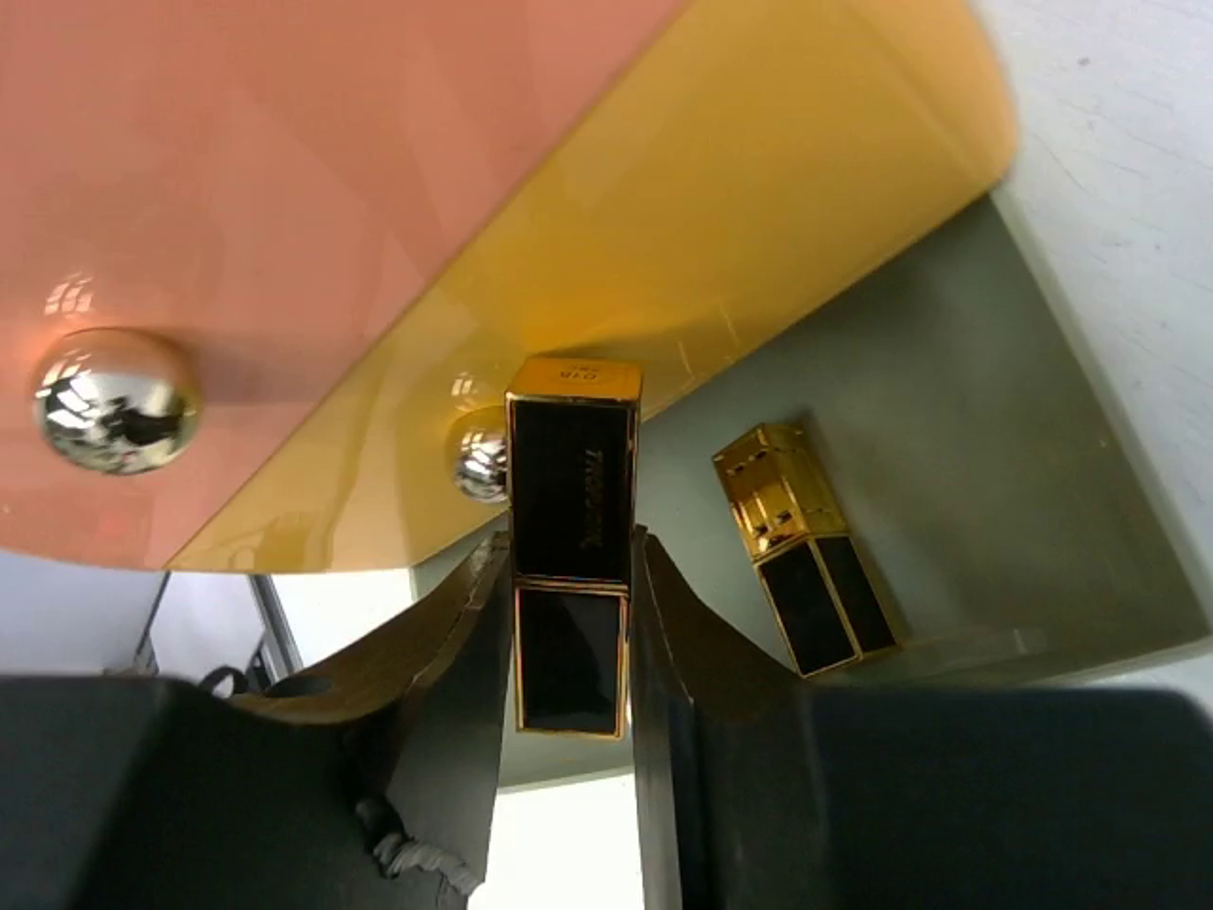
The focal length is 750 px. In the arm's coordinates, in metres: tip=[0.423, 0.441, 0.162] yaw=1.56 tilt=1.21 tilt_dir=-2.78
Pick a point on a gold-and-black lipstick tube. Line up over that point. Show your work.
Gold-and-black lipstick tube: at (573, 497)
Spot straight below the gripper: (803, 563)
Error right in the image ≈ 0.013 m, ignoring height (the point only appears left of the landing spot because of the viewpoint)
Error up in the image ≈ 0.008 m
Image right, in the arm's axes = (cos(yaw), sin(yaw)) = (cos(1.56), sin(1.56)) = (0.011, 1.000)
Image up, in the arm's axes = (-sin(yaw), cos(yaw)) = (-1.000, 0.011)
Move = error right · image right + error up · image up = 0.013 · (0.011, 1.000) + 0.008 · (-1.000, 0.011) = (-0.008, 0.013) m
Target = tip + move = (0.423, 0.441) + (-0.008, 0.013) = (0.415, 0.454) m
Length of the move = √((-0.008)² + 0.013²) = 0.015 m
Lined up already (within 0.02 m)? 0.015 < 0.02, so yes
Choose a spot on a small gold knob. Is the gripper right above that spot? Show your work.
Small gold knob: at (478, 461)
Spot straight below the gripper: (803, 563)
Error right in the image ≈ -0.020 m
Error up in the image ≈ 0.019 m
Image right, in the arm's axes = (cos(yaw), sin(yaw)) = (cos(1.56), sin(1.56)) = (0.011, 1.000)
Image up, in the arm's axes = (-sin(yaw), cos(yaw)) = (-1.000, 0.011)
Move = error right · image right + error up · image up = -0.020 · (0.011, 1.000) + 0.019 · (-1.000, 0.011) = (-0.019, -0.020) m
Target = tip + move = (0.423, 0.441) + (-0.019, -0.020) = (0.404, 0.421) m
Length of the move = √((-0.019)² + (-0.020)²) = 0.028 m
Lined up (within 0.02 m)? 0.028 ≥ 0.02, so no
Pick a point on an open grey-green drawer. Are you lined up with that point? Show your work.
Open grey-green drawer: at (986, 419)
Spot straight below the gripper: (803, 563)
Error right in the image ≈ 0.041 m
Error up in the image ≈ 0.043 m
Image right, in the arm's axes = (cos(yaw), sin(yaw)) = (cos(1.56), sin(1.56)) = (0.011, 1.000)
Image up, in the arm's axes = (-sin(yaw), cos(yaw)) = (-1.000, 0.011)
Move = error right · image right + error up · image up = 0.041 · (0.011, 1.000) + 0.043 · (-1.000, 0.011) = (-0.043, 0.041) m
Target = tip + move = (0.423, 0.441) + (-0.043, 0.041) = (0.380, 0.482) m
Length of the move = √((-0.043)² + 0.041²) = 0.059 m
Lined up (within 0.02 m)? 0.059 ≥ 0.02, so no
